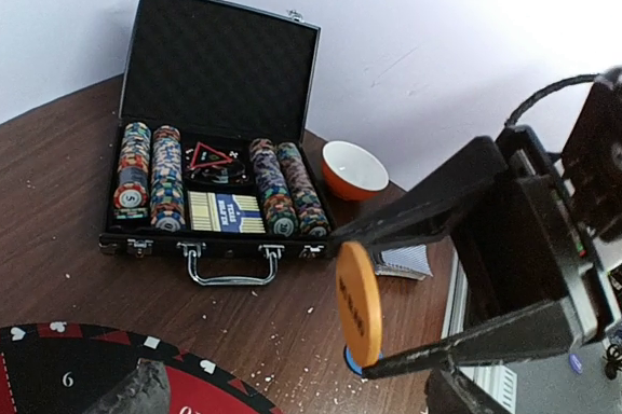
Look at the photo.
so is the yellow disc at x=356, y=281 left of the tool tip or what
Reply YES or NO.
NO.

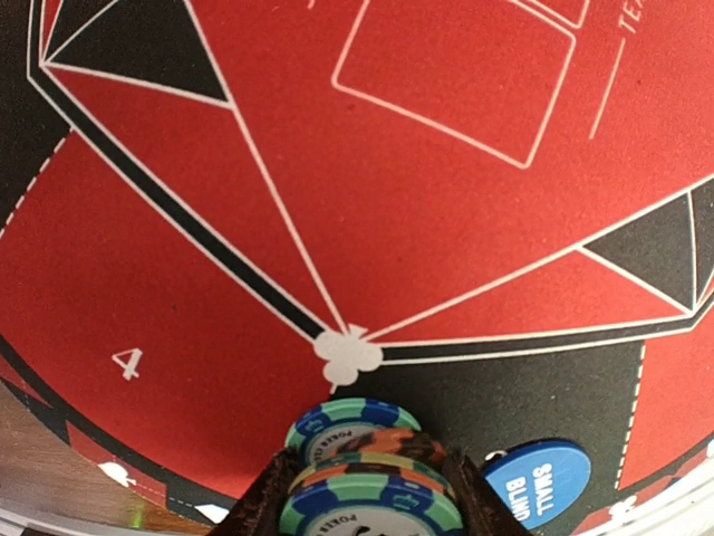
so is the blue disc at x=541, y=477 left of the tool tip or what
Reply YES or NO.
NO.

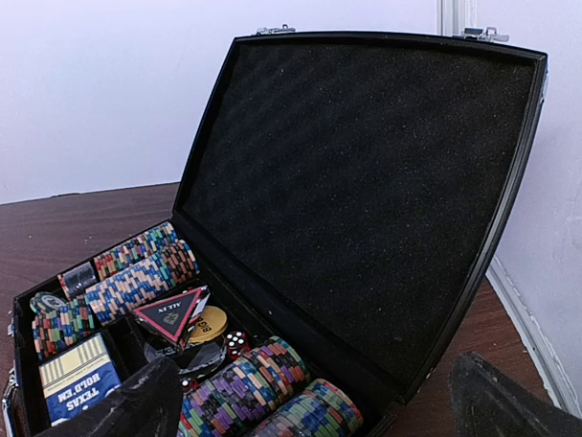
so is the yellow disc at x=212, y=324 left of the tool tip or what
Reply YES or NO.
YES.

